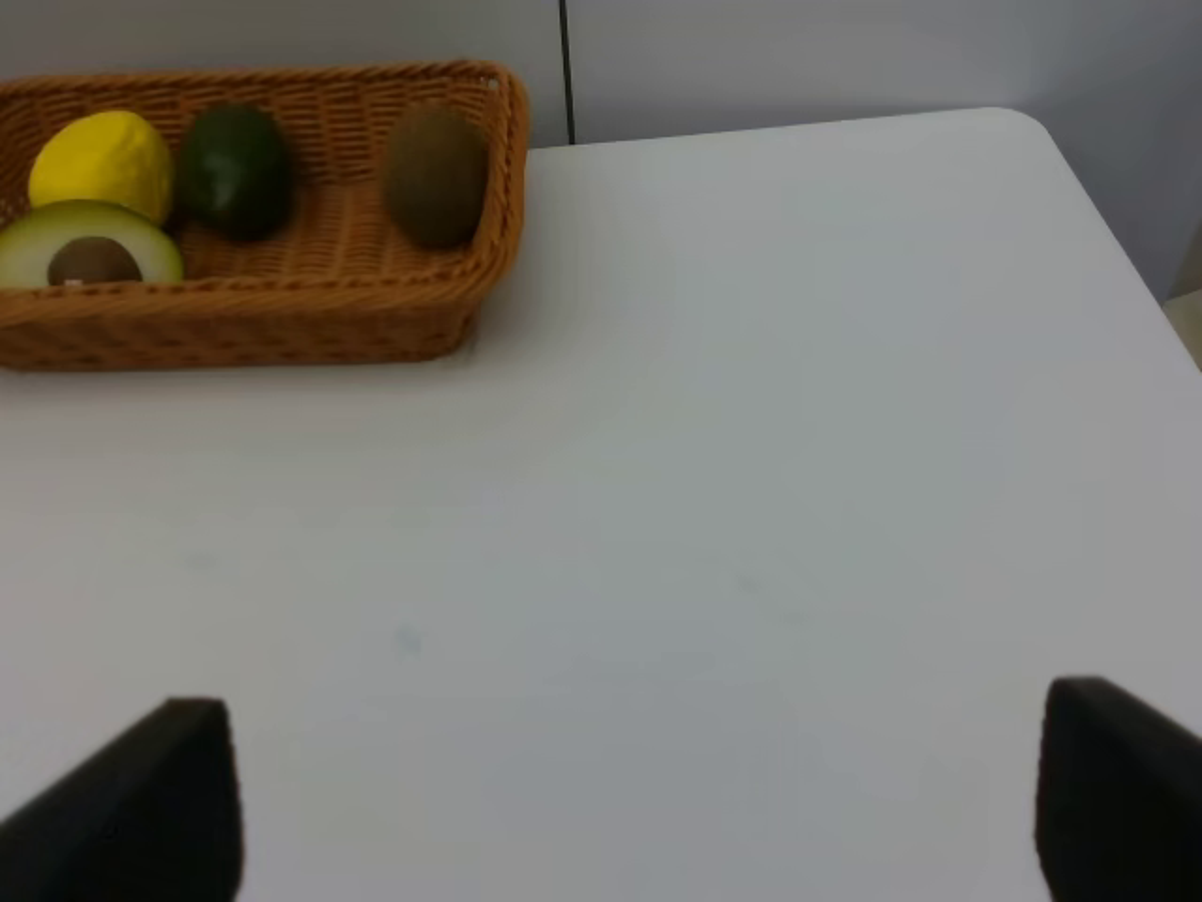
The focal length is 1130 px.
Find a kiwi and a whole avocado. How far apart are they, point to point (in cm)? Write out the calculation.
Kiwi: pixel (436, 173), depth ≈ 55.9 cm
Whole avocado: pixel (235, 168), depth ≈ 57.8 cm
Offset across the image ≈ 10.5 cm
Depth offset = 57.8 - 55.9 = 1.9 cm
Distance = √(offset across the image² + depth offset²) = √(10.5² + 1.9²) = 10.7 cm
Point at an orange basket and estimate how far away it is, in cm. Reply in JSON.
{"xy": [284, 311], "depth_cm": 48.4}
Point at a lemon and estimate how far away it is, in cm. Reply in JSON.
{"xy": [104, 164], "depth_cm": 55.7}
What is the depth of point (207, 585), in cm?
46.2
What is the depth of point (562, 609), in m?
0.44
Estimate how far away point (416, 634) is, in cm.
44.0
